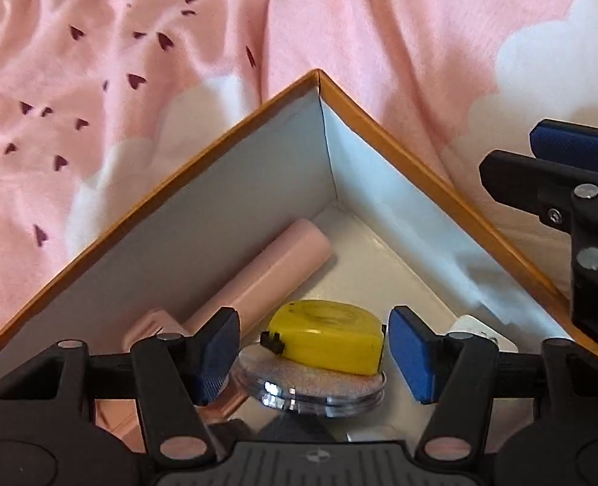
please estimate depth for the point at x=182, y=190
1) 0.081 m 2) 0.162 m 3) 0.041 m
2)
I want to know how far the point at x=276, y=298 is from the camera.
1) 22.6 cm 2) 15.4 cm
1)
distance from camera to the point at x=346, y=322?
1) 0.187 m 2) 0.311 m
1)
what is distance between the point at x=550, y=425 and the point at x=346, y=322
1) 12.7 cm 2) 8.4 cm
1)
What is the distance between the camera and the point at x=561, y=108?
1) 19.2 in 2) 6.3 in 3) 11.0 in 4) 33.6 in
2)
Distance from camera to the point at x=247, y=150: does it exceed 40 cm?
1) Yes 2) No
2)
